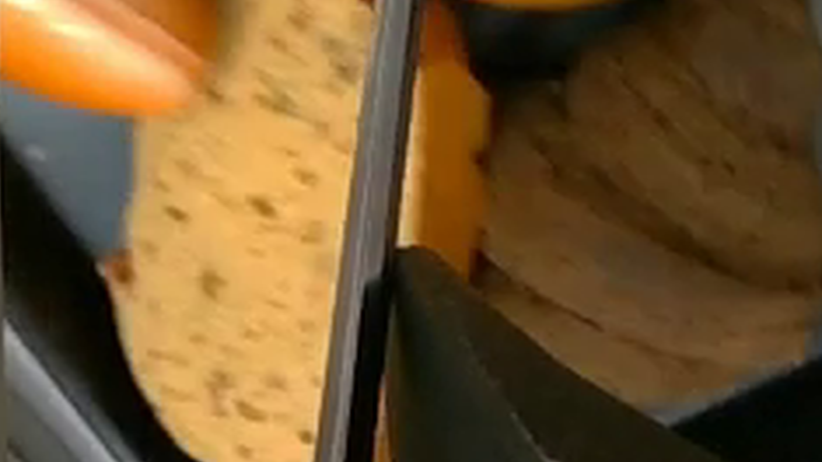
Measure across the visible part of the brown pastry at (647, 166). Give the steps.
True span ≈ 5.9 cm
Opposite edges: (490, 174), (815, 159)
Apparent span = √((815 − 490)² + (174 − 159)²) = 325 px
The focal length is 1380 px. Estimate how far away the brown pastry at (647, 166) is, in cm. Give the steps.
Distance from the camera = focal length × true span ÷ apparent span = 1380 × 5.9 ÷ 325 = 25.1 cm
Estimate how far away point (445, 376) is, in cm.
10.7
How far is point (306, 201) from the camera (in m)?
0.265
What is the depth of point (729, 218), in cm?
24.3
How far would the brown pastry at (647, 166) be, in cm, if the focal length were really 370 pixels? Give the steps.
Distance from the camera = focal length × true span ÷ apparent span = 370 × 5.9 ÷ 325 = 6.7 cm
